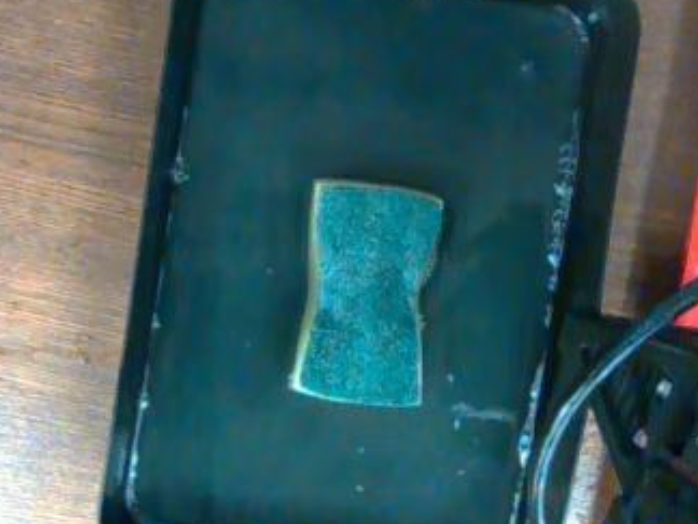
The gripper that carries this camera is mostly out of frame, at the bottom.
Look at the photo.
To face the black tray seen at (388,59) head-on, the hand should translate 42 millimeters right and 12 millimeters up.
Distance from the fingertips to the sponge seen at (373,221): 221 millimeters.
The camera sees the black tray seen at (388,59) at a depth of 316 millimeters.
